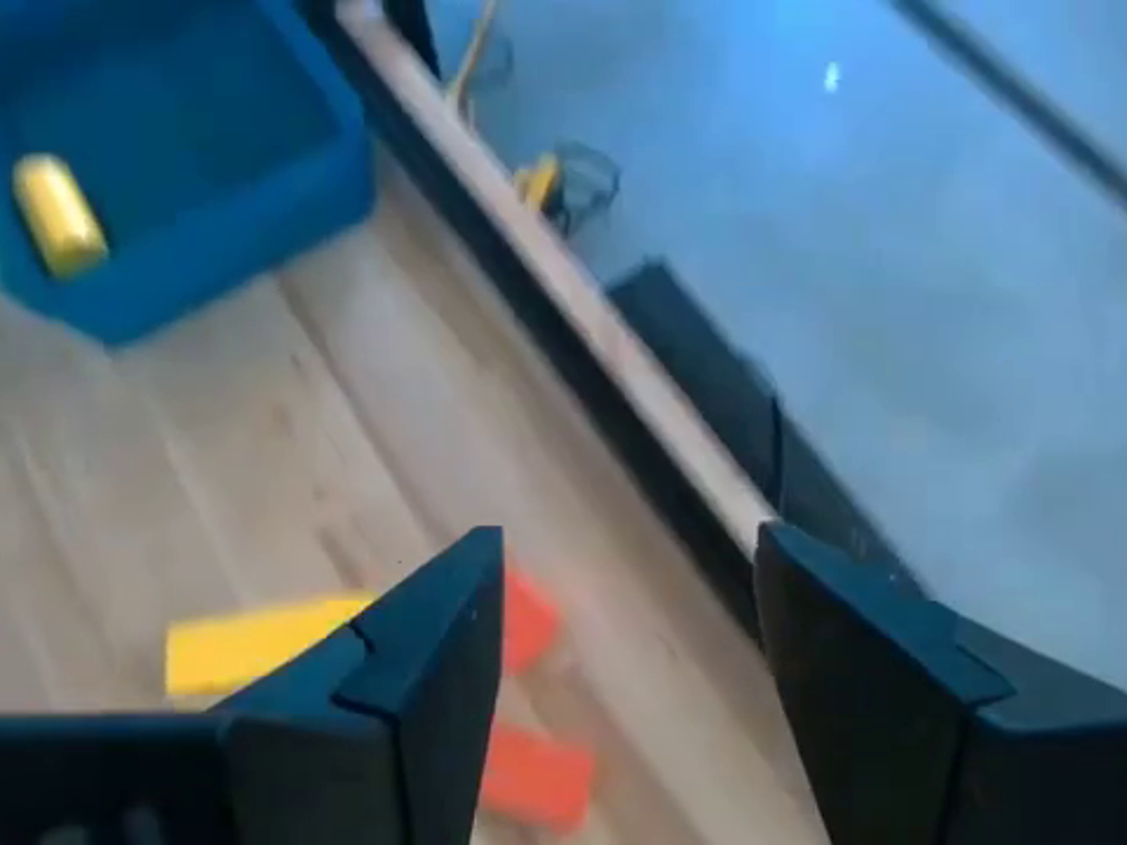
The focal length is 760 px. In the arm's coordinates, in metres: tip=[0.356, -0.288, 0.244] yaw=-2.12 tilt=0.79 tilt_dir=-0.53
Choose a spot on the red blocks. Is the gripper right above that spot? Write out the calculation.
Red blocks: pixel (531, 623)
Spot straight below the gripper: (601, 701)
Error right in the image ≈ -0.029 m
Error up in the image ≈ 0.029 m
Image right, in the arm's axes = (cos(yaw), sin(yaw)) = (cos(-2.12), sin(-2.12)) = (-0.522, -0.853)
Image up, in the arm's axes = (-sin(yaw), cos(yaw)) = (0.853, -0.522)
Move = error right · image right + error up · image up = -0.029 · (-0.522, -0.853) + 0.029 · (0.853, -0.522) = (0.040, 0.010) m
New position = tip + move = (0.356, -0.288) + (0.040, 0.010) = (0.396, -0.278) m
Distance to move = √(0.040² + 0.010²) = 0.041 m
Lined up (within 0.02 m)? 0.041 ≥ 0.02, so no
